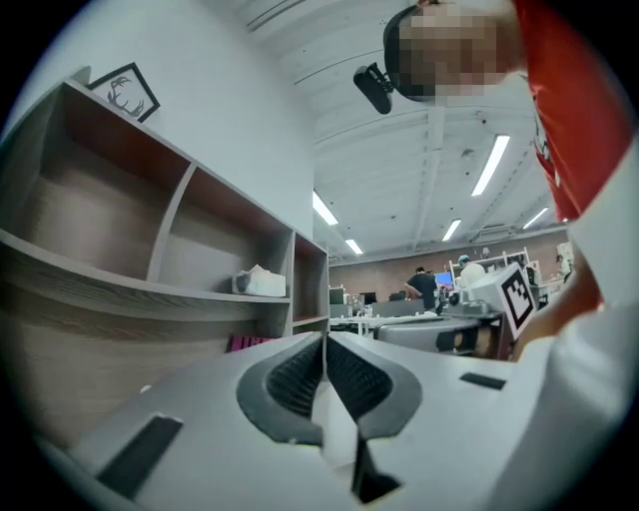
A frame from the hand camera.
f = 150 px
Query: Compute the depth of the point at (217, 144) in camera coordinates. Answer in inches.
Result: Roughly 13.9in from the viewpoint.
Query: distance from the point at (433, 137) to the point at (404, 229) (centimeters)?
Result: Straight line: 265.6cm.
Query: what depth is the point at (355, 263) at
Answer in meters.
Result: That's 4.981m.
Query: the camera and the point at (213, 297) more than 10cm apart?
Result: Yes
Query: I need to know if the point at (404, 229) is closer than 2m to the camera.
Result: No
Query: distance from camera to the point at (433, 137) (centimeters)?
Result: It's roughly 121.6cm from the lens.
